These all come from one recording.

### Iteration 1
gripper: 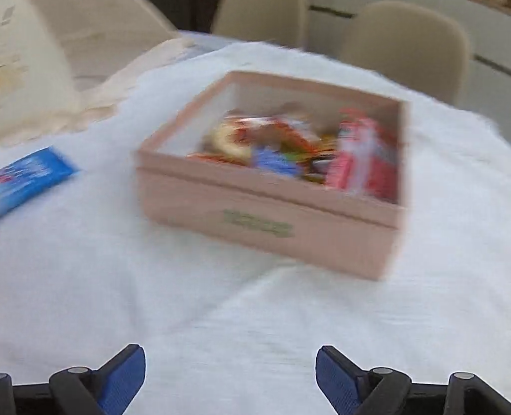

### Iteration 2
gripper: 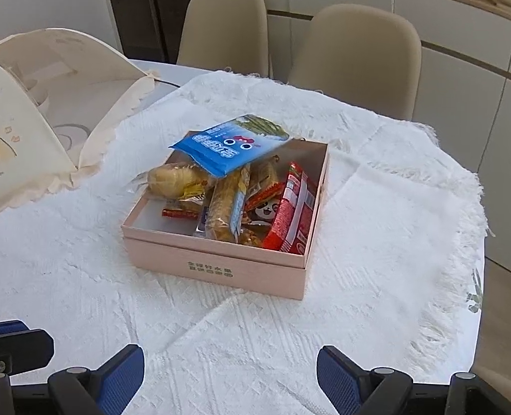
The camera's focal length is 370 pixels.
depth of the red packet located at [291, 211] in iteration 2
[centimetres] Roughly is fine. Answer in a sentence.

The distance from the camera to the red packet located at [291, 211] in iteration 2 comes out to 41 cm.

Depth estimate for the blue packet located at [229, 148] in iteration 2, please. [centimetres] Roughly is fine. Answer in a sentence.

Along the camera's viewing axis, the blue packet located at [229, 148] in iteration 2 is 42 cm out.

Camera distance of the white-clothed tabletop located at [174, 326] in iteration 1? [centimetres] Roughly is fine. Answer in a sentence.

Seen from the camera, the white-clothed tabletop located at [174, 326] in iteration 1 lies at a depth of 22 cm.

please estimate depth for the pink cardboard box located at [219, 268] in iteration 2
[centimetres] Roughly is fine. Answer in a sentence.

The distance between the lens and the pink cardboard box located at [219, 268] in iteration 2 is 37 cm.

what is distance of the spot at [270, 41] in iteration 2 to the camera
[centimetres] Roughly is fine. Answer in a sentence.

From the lens, the spot at [270, 41] in iteration 2 is about 146 cm away.

